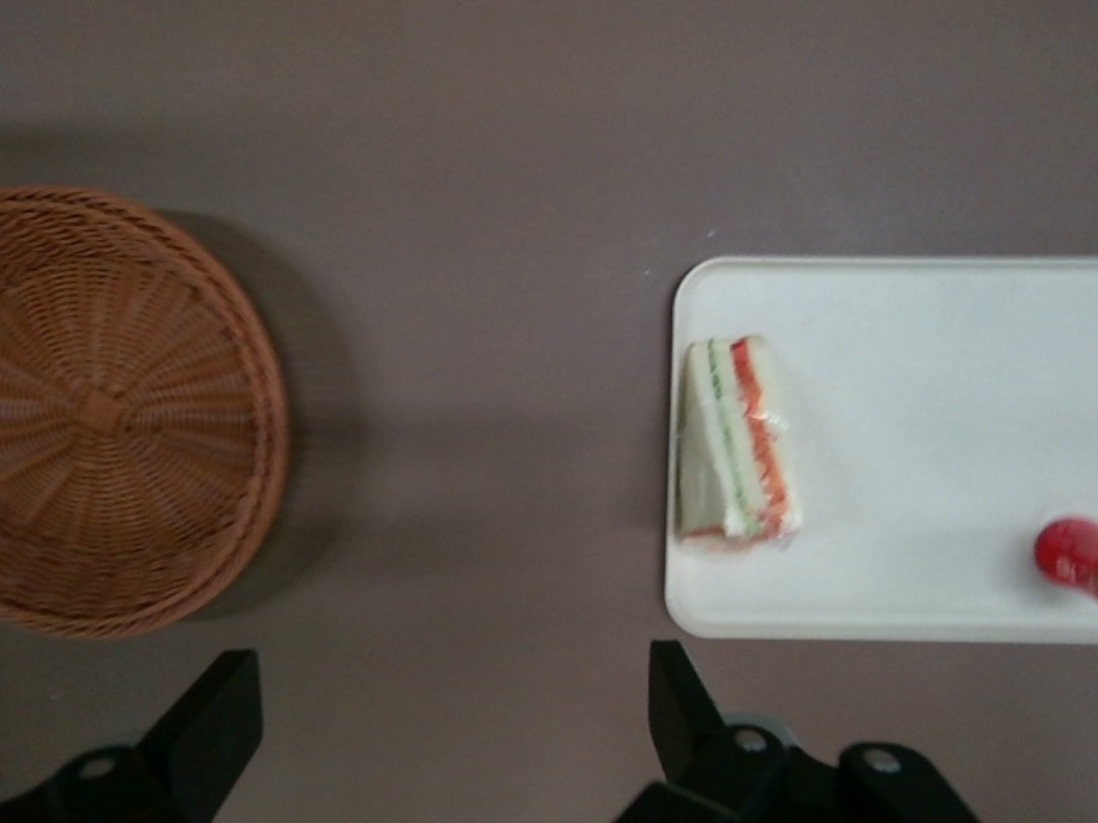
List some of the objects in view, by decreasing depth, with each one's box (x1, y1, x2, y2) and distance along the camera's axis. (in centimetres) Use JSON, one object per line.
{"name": "brown wicker basket", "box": [0, 189, 288, 638], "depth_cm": 46.4}
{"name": "white rectangular tray", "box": [666, 259, 1098, 643], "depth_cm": 45.5}

